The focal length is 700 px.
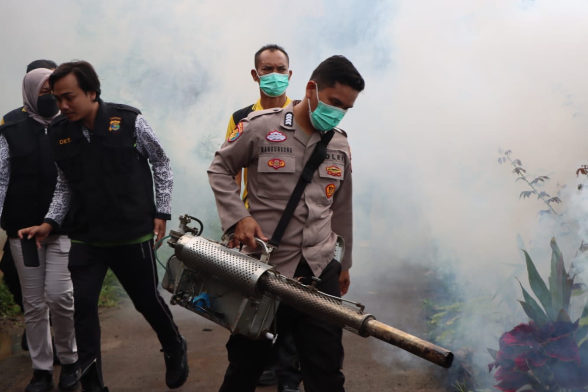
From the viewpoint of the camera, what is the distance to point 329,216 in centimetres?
309

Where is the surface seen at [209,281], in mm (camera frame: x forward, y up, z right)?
(2793, -341, -337)

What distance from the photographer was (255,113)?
9.90 feet

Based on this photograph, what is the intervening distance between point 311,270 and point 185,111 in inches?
216

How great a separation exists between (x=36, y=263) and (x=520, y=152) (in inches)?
136

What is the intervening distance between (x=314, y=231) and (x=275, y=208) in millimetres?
195

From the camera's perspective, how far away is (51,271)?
4.16 metres

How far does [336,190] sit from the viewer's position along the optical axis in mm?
3186

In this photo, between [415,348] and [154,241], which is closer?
[415,348]

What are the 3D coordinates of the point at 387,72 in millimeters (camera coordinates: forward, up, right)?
(6807, 1212, 912)

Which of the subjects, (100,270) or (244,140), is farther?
(100,270)

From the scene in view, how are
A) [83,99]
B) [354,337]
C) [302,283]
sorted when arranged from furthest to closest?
[354,337]
[83,99]
[302,283]

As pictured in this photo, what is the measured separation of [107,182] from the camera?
372 centimetres

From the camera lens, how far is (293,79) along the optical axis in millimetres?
7718

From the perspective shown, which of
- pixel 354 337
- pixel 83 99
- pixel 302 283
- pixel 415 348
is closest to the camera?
pixel 415 348

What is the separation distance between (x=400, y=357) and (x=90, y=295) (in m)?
2.08

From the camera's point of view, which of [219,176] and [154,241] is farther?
[154,241]

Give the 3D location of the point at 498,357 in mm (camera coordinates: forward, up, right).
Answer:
(3269, -755, 956)

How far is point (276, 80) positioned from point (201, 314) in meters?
2.05

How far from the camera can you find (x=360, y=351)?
190 inches

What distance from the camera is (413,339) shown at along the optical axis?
2268 mm

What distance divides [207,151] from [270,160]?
200 inches

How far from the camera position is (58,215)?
13.0ft
